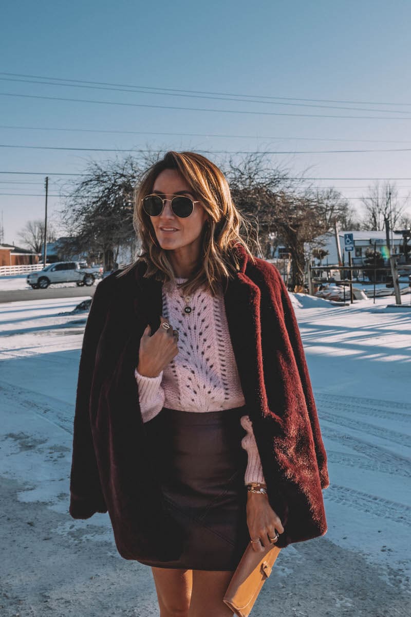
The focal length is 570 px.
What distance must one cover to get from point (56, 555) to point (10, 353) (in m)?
7.17

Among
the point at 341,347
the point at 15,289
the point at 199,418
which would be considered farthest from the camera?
the point at 15,289

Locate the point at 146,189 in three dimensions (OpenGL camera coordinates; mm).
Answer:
(-197, 394, -1895)

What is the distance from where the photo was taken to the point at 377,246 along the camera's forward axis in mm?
61125

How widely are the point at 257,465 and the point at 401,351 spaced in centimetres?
788

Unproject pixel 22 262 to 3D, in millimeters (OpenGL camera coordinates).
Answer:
(-22440, 5649, -70250)

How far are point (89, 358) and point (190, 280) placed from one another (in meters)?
0.41

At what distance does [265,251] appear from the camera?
2244 centimetres

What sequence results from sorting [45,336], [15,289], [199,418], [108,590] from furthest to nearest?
1. [15,289]
2. [45,336]
3. [108,590]
4. [199,418]

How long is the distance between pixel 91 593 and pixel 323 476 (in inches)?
57.1

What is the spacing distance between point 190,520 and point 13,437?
3745 millimetres

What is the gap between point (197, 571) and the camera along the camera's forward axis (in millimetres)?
1732

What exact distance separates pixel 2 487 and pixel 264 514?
9.48 ft

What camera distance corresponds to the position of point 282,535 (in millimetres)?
1654

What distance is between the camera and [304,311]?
593 inches

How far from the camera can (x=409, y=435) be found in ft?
16.1

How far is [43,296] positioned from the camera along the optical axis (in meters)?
25.2

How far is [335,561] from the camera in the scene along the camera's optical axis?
2922 millimetres

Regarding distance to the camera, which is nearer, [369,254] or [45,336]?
[45,336]

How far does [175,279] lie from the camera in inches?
74.2

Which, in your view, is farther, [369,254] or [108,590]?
[369,254]

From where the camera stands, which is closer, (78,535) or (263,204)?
(78,535)

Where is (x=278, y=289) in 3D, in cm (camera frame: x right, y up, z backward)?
(24, 6, -187)
